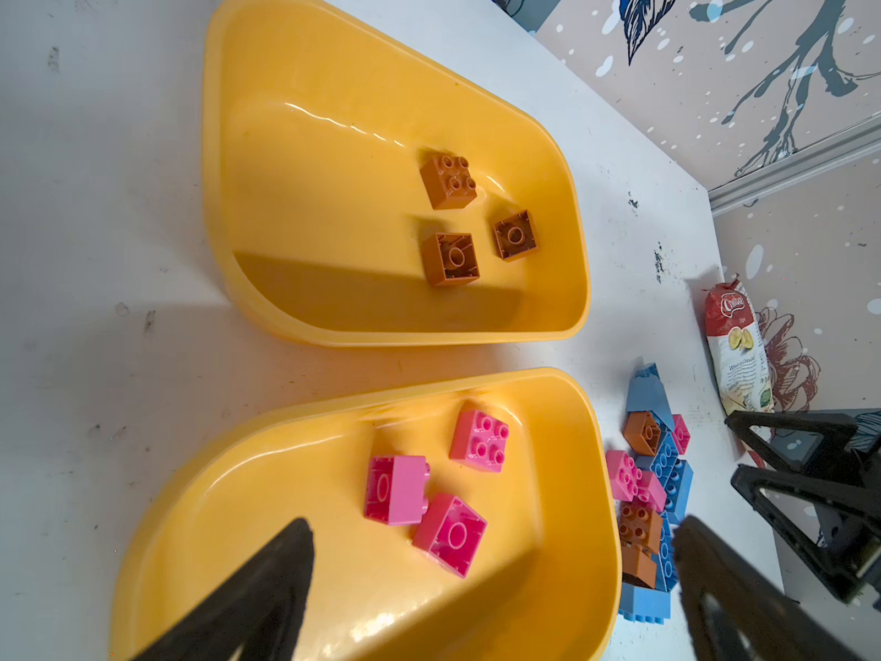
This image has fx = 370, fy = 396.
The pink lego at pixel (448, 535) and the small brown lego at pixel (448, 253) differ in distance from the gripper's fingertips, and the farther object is the small brown lego.
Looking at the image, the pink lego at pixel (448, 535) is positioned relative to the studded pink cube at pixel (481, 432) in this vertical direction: down.
